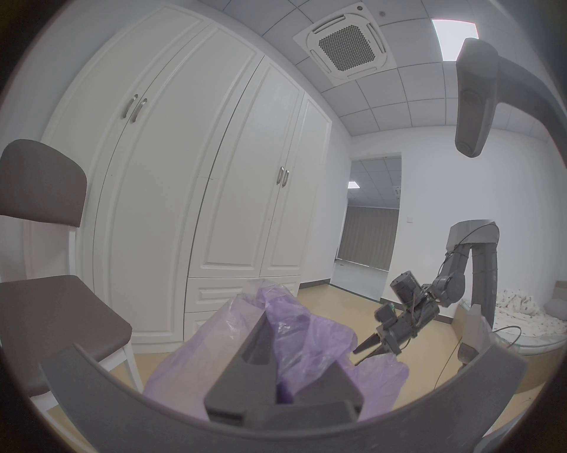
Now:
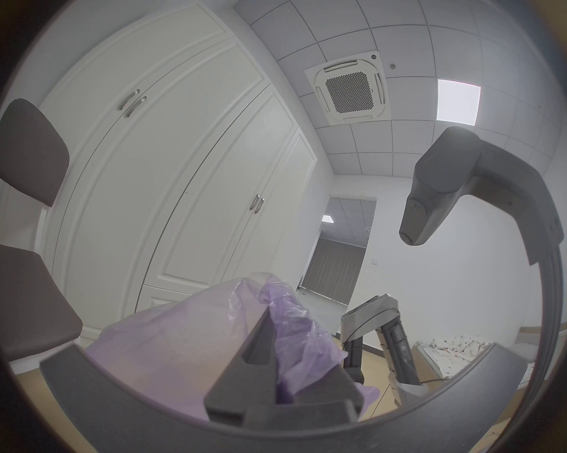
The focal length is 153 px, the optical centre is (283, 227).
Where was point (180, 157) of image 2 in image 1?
[197, 146]
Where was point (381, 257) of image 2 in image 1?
[416, 214]
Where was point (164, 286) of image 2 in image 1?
[209, 275]
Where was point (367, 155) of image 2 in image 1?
[381, 109]
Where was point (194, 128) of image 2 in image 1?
[202, 115]
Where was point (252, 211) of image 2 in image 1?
[279, 184]
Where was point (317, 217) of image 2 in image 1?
[343, 184]
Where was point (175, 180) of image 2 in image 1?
[198, 169]
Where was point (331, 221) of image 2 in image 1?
[357, 187]
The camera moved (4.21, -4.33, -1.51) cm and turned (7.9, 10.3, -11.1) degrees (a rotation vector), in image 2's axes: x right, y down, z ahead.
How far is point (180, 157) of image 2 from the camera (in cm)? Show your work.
Match in image 1: (197, 146)
Lens distortion: too large to triangulate
Estimated depth ≈ 53.7 cm
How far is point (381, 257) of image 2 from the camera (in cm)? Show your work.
Match in image 1: (416, 214)
Lens distortion: too large to triangulate
Estimated depth ≈ 205.4 cm
